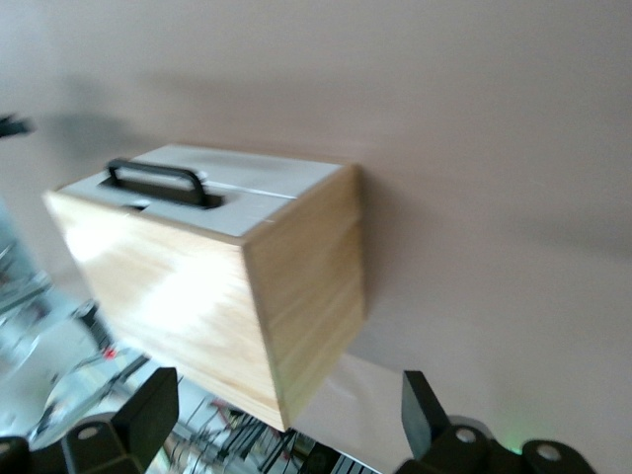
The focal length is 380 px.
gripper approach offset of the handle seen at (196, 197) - 24.1 cm
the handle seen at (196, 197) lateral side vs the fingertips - left
